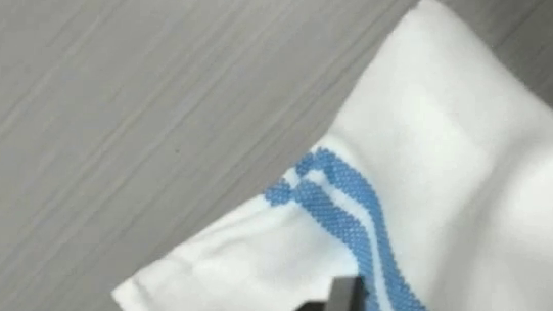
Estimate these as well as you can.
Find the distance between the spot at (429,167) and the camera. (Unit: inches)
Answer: 9.7 in.
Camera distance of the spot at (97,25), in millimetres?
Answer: 289 mm.
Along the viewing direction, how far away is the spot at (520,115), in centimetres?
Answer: 24.2 cm.
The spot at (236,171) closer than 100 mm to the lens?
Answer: No.
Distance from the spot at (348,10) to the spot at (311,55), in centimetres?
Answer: 2.0 cm.
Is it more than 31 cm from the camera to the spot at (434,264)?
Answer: No.
